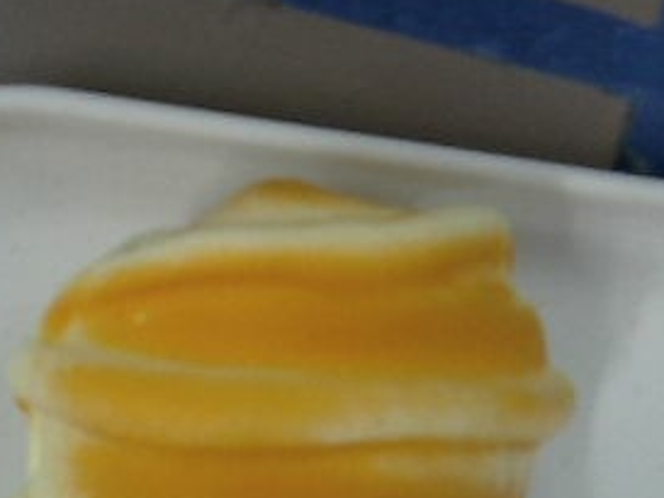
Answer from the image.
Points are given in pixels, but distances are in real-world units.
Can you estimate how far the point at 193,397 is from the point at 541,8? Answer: 8 centimeters.
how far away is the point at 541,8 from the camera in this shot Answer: 17 centimeters.
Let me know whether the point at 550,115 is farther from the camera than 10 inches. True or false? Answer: False.
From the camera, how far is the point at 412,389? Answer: 12 centimeters.
